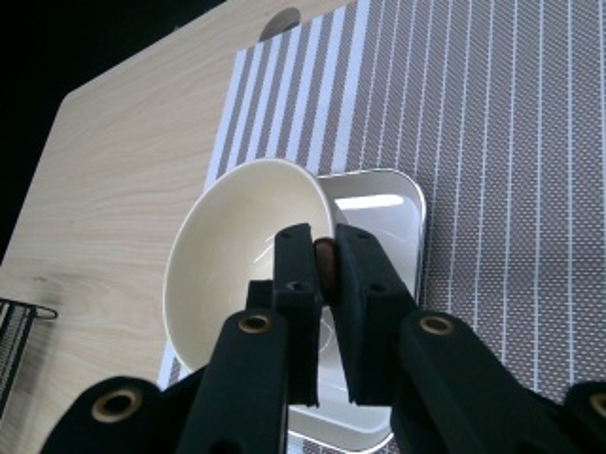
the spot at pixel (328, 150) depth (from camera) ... 29.7 centimetres
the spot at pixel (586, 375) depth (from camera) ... 17.3 centimetres
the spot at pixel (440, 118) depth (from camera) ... 25.1 centimetres
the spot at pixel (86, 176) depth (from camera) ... 55.1 centimetres
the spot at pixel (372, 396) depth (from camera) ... 8.0 centimetres
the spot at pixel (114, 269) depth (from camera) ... 42.4 centimetres
